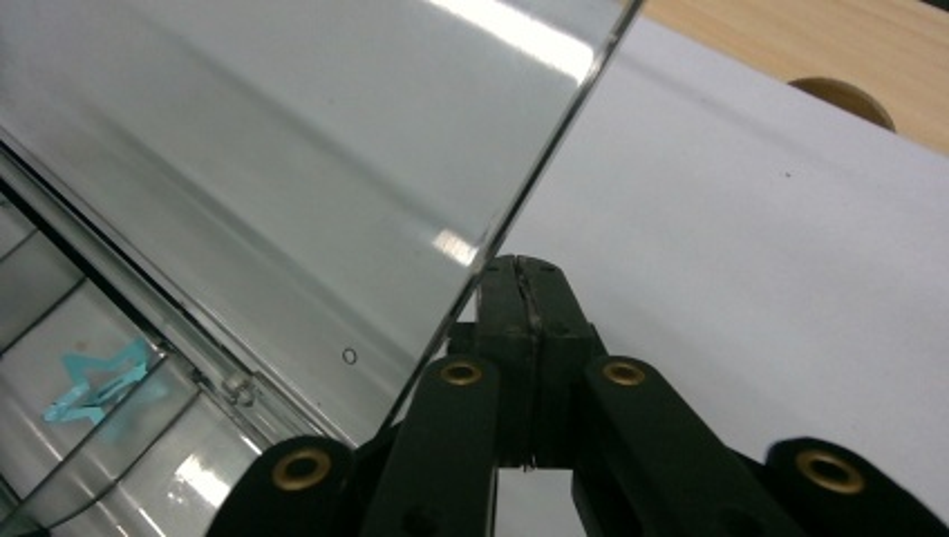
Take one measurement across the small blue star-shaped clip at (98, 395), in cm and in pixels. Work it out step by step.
Real size: about 1.9 cm
Edges: (90, 358), (103, 417)
Size in the image = sqrt((103 - 90)^2 + (417 - 358)^2) = 60 px
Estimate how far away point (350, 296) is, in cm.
15.3
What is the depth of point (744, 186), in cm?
16.0
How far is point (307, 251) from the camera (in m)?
0.16
